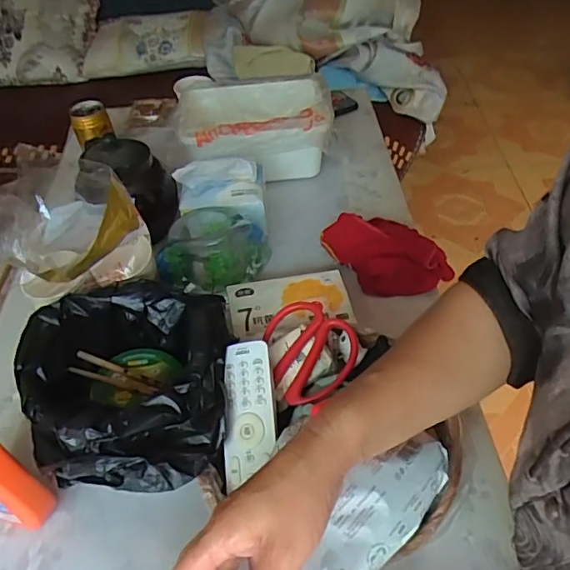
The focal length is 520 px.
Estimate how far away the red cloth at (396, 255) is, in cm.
70.9
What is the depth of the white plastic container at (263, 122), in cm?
87.6
